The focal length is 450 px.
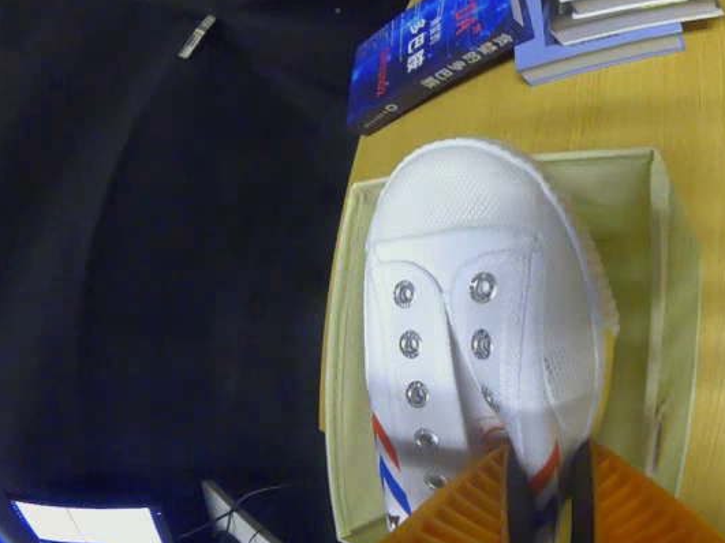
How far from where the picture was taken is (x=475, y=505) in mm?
98

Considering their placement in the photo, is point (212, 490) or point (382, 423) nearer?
point (382, 423)

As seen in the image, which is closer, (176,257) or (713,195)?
(713,195)

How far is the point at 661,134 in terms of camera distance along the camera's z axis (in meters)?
0.31

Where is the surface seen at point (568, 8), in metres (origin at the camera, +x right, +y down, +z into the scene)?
(0.157, -0.282, 0.314)

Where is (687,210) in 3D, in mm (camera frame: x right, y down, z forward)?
(250, -59, 281)

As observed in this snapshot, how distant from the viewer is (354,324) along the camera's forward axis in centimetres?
30.6

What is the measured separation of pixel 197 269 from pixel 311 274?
0.27m

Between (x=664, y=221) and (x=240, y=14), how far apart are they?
3.378 ft

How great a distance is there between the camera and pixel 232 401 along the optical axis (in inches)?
36.65

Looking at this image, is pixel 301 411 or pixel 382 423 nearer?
pixel 382 423

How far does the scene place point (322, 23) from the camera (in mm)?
920

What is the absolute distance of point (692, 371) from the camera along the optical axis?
0.25 m

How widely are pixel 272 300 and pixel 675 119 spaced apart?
0.86 meters

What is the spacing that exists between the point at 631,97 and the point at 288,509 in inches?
44.94

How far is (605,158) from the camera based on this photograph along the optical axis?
0.17m

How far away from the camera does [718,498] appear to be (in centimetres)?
22.2
